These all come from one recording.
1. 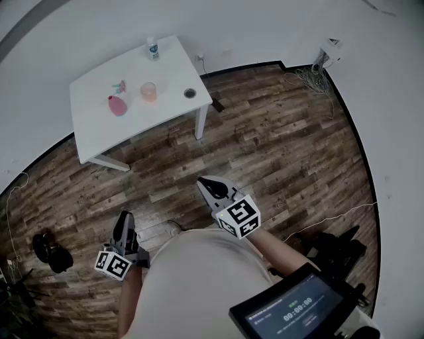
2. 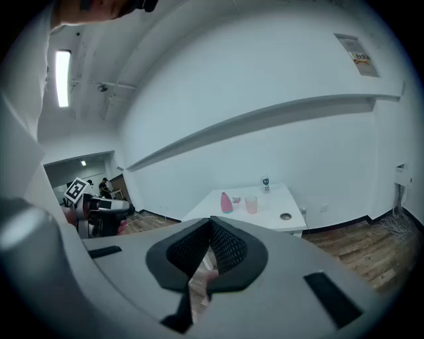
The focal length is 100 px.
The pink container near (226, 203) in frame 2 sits 65.9 centimeters from the camera.
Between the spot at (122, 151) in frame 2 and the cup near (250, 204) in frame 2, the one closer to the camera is the cup near (250, 204) in frame 2.
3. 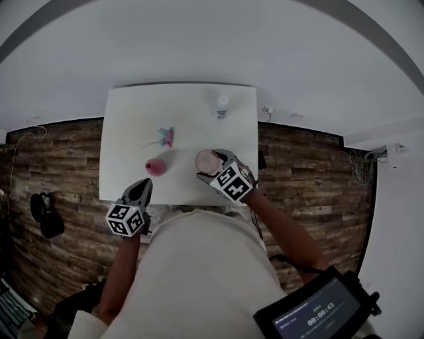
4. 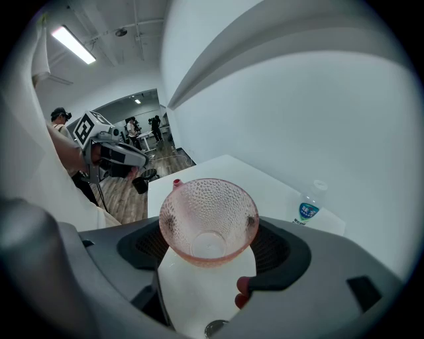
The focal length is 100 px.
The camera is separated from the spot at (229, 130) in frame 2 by 103.0 centimeters.
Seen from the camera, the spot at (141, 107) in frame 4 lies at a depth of 404.8 centimeters.
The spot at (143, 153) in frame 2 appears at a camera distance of 176.4 centimeters.
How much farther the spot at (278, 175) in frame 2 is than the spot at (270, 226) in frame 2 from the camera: 44.7 centimeters.
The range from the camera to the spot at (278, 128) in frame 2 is 79.1 centimeters.
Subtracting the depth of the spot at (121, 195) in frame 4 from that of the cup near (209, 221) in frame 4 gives -156.7 centimeters.
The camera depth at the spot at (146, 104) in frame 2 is 145.8 centimeters.
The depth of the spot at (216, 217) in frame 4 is 9.9 centimeters.
